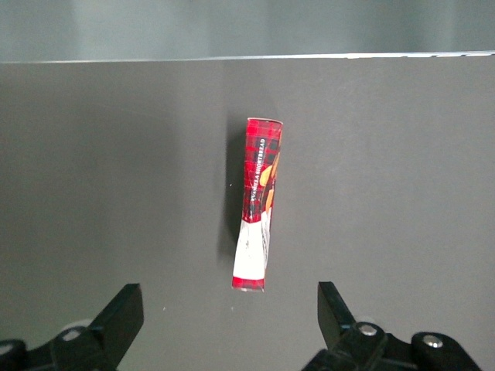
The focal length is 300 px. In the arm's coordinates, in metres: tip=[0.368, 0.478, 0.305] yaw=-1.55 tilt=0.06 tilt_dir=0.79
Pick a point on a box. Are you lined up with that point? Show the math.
Box: pixel (257, 204)
Going straight down, the gripper lands at: (245, 214)
Error right in the picture ≈ 0.014 m
Error up in the picture ≈ 0.012 m
Picture right, in the arm's axes = (cos(yaw), sin(yaw)) = (cos(-1.55), sin(-1.55)) = (0.021, -1.000)
Picture up, in the arm's axes = (-sin(yaw), cos(yaw)) = (1.000, 0.021)
Move = error right × picture right + error up × picture up = 0.014 × (0.021, -1.000) + 0.012 × (1.000, 0.021) = (0.012, -0.014) m
New position = tip + move = (0.368, 0.478) + (0.012, -0.014) = (0.380, 0.464) m
Distance to move = √(0.012² + (-0.014)²) = 0.018 m
Lined up (within 0.02 m)? 0.018 < 0.02, so yes
